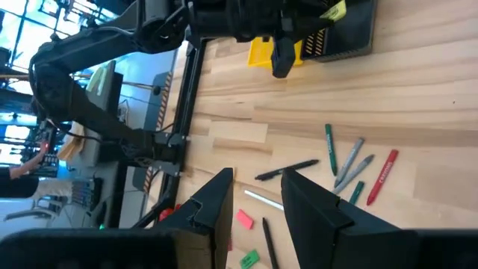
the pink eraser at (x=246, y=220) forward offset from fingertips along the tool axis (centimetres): 31.7
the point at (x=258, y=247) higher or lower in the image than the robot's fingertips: lower
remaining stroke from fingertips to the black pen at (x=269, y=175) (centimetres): 33.1
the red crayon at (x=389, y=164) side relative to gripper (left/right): right
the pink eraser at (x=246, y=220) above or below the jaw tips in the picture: below
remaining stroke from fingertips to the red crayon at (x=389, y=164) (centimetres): 20.6
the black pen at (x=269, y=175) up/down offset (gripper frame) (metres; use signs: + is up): -0.187
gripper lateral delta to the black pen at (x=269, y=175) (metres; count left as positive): -0.055
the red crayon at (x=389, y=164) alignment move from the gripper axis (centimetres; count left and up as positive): -20.3, -9.9
